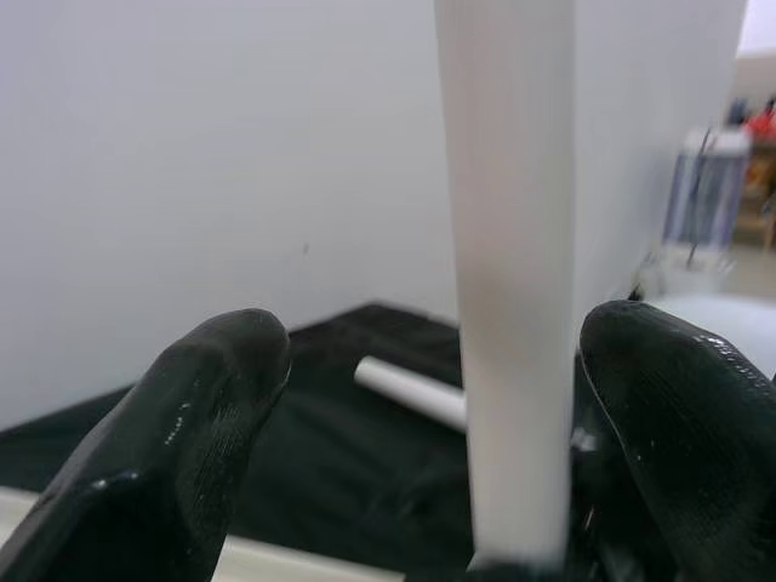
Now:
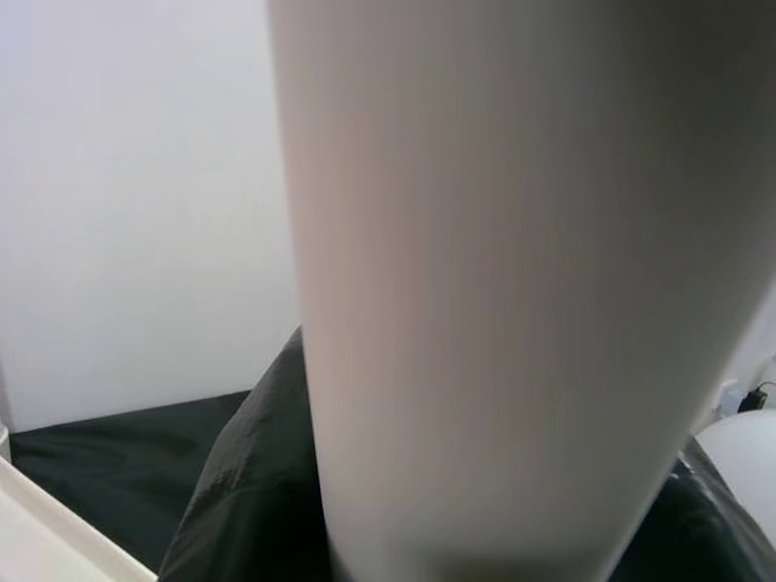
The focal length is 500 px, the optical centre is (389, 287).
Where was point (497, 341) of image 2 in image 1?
out of view
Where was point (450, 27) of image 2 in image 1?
out of view
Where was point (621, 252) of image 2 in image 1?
out of view
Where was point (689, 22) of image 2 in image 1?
out of view
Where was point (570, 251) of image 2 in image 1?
out of view
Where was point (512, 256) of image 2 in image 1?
out of view
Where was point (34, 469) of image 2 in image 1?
out of view
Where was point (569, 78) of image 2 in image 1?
out of view
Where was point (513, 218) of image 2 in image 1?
out of view
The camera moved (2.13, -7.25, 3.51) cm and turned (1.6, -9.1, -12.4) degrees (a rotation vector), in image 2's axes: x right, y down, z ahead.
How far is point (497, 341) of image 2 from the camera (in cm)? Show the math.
Match in image 1: out of view, so can't triangulate
Depth by eye ≈ 5.2 cm
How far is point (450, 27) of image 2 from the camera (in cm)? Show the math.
Match in image 1: out of view, so can't triangulate
Depth by eye ≈ 4.4 cm
